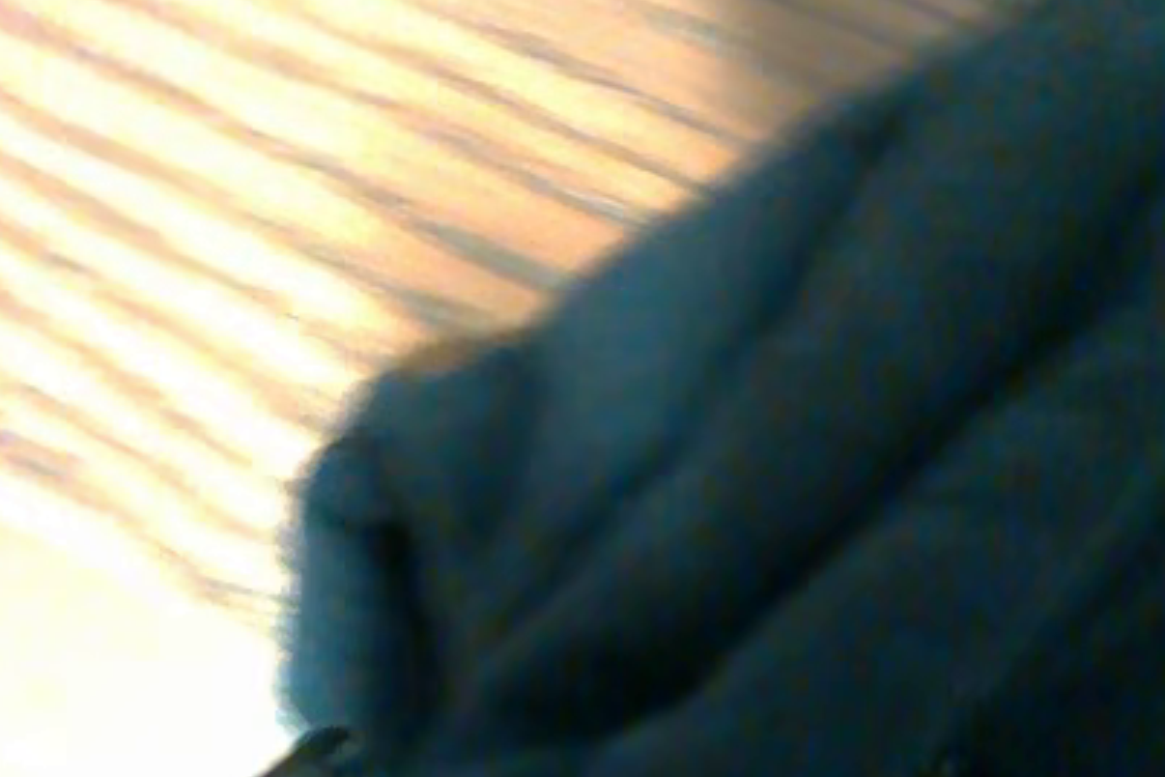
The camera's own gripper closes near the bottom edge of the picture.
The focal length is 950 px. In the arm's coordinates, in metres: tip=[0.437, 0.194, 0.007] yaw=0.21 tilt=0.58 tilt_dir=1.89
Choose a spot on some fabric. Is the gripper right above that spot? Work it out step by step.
Fabric: pixel (1007, 456)
Where the gripper would land: (623, 773)
Error right in the picture ≈ 0.040 m
Error up in the picture ≈ 0.033 m
Picture right, in the arm's axes = (cos(yaw), sin(yaw)) = (cos(0.21), sin(0.21)) = (0.978, 0.208)
Picture up, in the arm's axes = (-sin(yaw), cos(yaw)) = (-0.208, 0.978)
Move = error right × picture right + error up × picture up = 0.040 × (0.978, 0.208) + 0.033 × (-0.208, 0.978) = (0.032, 0.041) m
New position = tip + move = (0.437, 0.194) + (0.032, 0.041) = (0.469, 0.235) m
Distance to move = √(0.032² + 0.041²) = 0.052 m
Lined up (within 0.02 m)? 0.052 ≥ 0.02, so no
